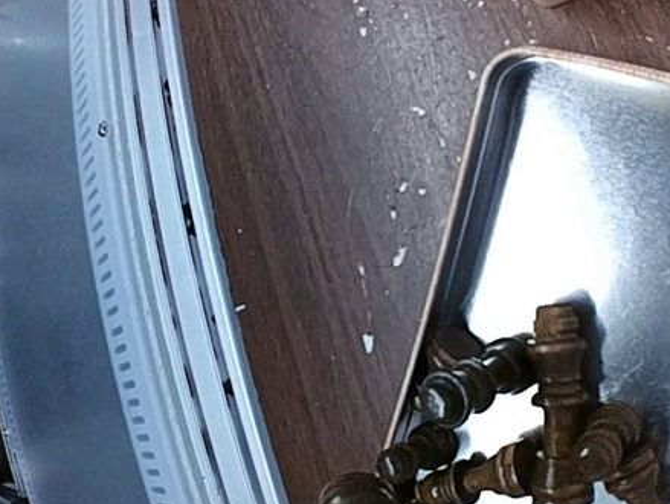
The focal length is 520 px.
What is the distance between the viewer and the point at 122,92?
286mm

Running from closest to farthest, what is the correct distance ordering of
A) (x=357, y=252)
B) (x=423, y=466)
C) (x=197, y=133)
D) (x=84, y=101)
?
(x=423, y=466)
(x=357, y=252)
(x=197, y=133)
(x=84, y=101)

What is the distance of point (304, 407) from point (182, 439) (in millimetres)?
93

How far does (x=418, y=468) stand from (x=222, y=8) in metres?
0.213

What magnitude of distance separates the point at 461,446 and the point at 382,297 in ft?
0.184

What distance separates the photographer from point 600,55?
0.123m

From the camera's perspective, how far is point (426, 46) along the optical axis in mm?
158

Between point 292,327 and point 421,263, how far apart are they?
6.4cm

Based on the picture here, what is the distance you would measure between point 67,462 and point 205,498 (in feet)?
0.732

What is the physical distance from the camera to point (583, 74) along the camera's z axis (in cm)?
12.4

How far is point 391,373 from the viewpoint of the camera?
0.565ft

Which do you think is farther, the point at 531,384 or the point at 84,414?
the point at 84,414

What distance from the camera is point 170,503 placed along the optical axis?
27.0 centimetres

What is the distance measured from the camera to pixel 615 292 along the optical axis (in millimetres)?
123

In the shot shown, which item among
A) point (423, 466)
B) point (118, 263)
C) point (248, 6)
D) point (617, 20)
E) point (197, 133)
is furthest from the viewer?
point (118, 263)

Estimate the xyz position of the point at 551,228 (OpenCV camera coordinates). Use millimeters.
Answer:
(59, -7, 134)

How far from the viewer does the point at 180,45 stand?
0.248 meters

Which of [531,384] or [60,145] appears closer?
[531,384]

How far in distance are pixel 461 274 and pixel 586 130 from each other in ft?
0.184

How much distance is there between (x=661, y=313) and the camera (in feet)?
0.375

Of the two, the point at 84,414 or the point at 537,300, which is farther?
the point at 84,414

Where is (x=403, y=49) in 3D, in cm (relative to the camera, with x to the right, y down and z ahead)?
(2.2, -6.8, 16.3)

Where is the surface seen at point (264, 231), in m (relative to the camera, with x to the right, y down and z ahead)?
(-0.028, -0.008, 0.210)
